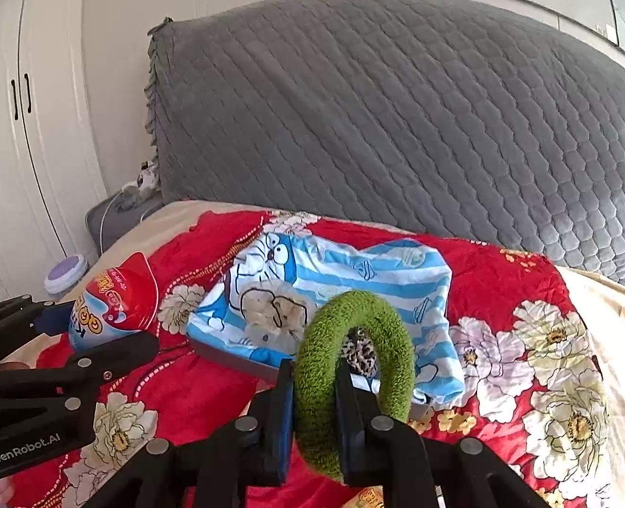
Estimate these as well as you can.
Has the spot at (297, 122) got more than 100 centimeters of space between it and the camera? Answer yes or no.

no

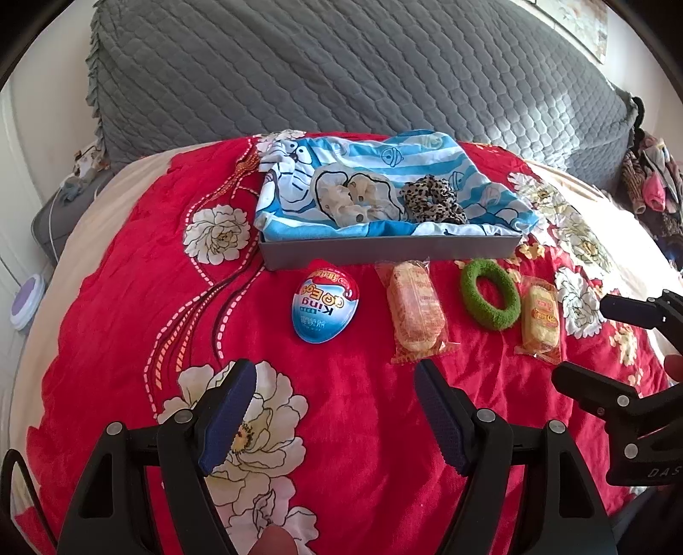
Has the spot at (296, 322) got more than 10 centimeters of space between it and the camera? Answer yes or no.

yes

